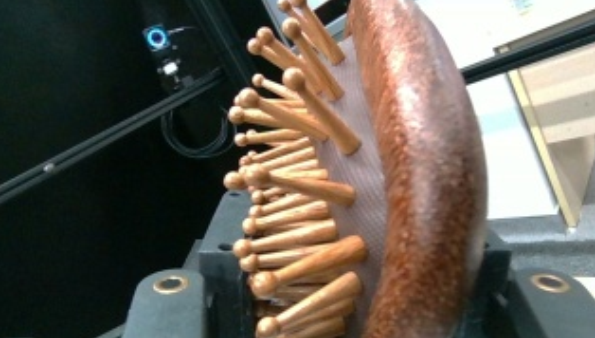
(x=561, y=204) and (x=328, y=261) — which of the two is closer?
(x=328, y=261)

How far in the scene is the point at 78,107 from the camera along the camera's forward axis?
124.0cm

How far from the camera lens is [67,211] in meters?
1.185

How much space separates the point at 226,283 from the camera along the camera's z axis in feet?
0.258

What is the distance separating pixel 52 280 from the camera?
3.762 ft

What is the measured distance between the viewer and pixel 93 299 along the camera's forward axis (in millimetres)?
1216

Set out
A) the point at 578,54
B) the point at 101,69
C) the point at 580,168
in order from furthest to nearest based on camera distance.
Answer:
the point at 580,168, the point at 101,69, the point at 578,54

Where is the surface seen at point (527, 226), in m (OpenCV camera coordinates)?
(0.814, 0.205, 1.439)

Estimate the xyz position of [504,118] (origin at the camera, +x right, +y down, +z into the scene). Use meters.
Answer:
(0.654, -0.158, 1.301)

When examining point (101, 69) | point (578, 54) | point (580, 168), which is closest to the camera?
point (578, 54)

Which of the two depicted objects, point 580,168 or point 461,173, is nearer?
point 461,173

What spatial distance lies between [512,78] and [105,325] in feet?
4.708

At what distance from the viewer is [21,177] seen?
1.077 m

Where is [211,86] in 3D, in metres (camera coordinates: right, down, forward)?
(-0.308, -0.294, 1.491)

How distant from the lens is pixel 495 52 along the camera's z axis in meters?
1.194

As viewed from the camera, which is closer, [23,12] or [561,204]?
[23,12]

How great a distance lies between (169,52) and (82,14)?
0.273 m

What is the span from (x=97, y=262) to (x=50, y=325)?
20.6cm

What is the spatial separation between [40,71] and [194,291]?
1.360 m

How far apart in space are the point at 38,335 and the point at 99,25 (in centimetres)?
93.1

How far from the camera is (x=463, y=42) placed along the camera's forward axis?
1.248 metres

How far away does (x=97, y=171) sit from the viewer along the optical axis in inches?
49.48

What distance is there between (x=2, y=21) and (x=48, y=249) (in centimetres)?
63.8
